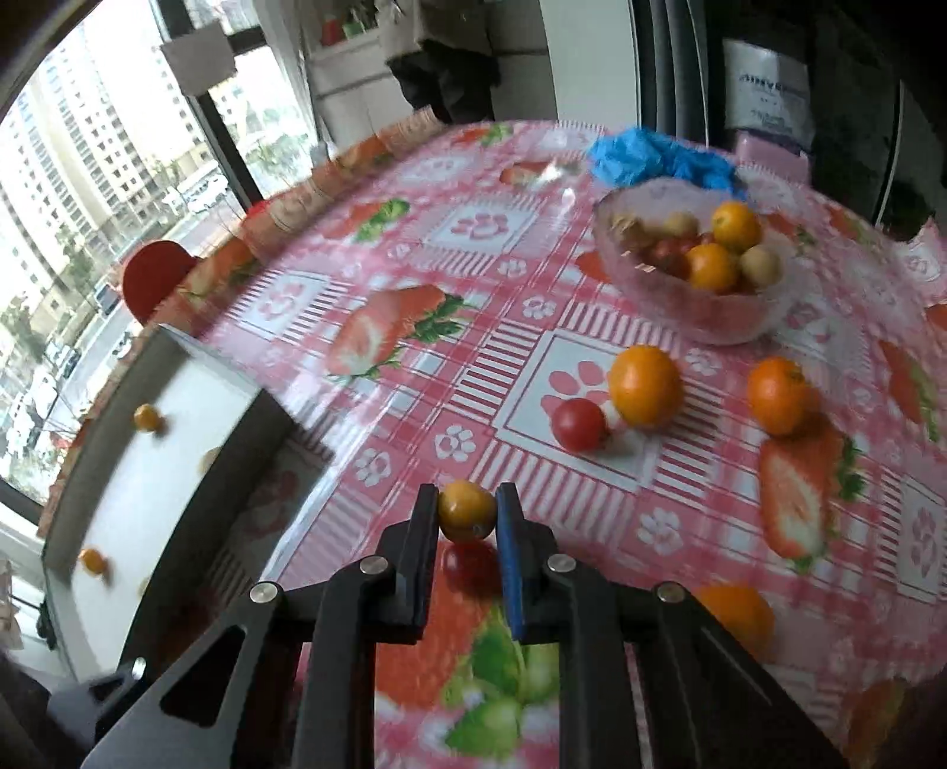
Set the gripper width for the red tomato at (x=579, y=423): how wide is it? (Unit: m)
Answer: Best guess: 0.023 m.
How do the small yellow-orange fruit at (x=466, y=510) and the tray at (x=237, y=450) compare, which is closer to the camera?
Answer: The small yellow-orange fruit is nearer.
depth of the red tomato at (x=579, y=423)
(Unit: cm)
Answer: Around 14.1 cm.
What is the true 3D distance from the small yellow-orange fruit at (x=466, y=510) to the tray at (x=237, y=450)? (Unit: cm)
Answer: Around 12.7 cm.
